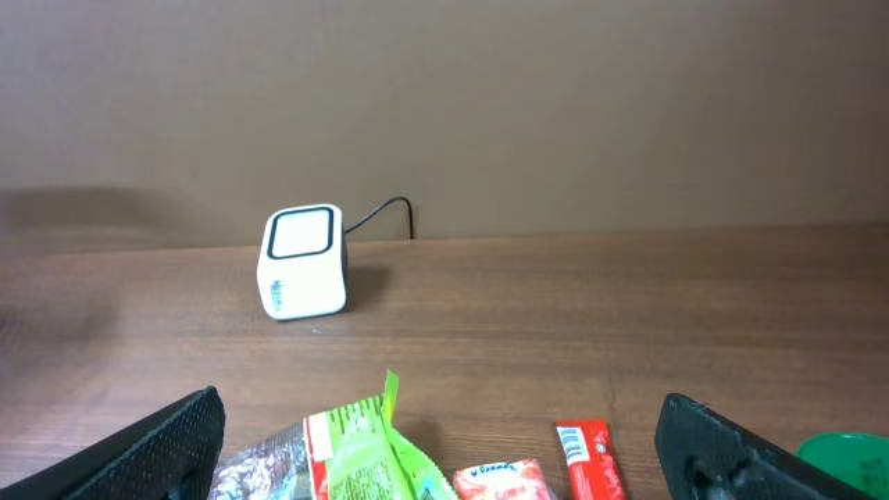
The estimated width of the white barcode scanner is 9.4 centimetres.
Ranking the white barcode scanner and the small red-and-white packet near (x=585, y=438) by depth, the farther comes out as the white barcode scanner.
